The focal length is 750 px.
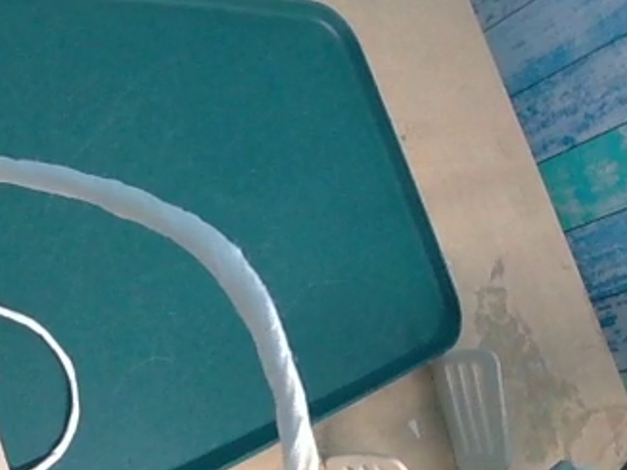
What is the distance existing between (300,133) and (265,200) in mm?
68

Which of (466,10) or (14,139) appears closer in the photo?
(14,139)

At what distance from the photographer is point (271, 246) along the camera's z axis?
44.5 centimetres

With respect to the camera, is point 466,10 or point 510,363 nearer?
point 510,363

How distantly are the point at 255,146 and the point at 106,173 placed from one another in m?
0.115

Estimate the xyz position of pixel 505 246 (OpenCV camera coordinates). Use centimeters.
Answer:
(16.8, 1.1, 66.3)

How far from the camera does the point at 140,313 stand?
362 mm

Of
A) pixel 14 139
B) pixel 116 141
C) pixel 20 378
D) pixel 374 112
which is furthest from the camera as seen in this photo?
pixel 374 112

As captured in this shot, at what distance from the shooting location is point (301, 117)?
508 mm

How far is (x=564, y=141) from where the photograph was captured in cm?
81.2

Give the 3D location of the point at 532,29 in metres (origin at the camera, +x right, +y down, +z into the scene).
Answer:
(0.234, -0.219, 0.818)

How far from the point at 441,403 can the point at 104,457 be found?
26.7 centimetres

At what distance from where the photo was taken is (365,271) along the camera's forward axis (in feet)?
1.645

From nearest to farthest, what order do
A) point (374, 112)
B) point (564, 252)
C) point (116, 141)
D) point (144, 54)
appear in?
point (116, 141) → point (144, 54) → point (374, 112) → point (564, 252)

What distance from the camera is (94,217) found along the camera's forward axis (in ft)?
1.185

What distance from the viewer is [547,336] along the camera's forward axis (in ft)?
2.186

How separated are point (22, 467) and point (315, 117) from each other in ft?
1.007

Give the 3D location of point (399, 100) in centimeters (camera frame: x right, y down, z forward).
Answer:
(7.0, -10.9, 61.8)

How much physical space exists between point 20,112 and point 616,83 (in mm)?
618

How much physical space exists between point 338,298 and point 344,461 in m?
0.103

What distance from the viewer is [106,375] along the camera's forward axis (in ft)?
1.106

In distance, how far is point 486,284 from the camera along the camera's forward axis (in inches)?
24.37

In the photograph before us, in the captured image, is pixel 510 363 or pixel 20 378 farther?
pixel 510 363
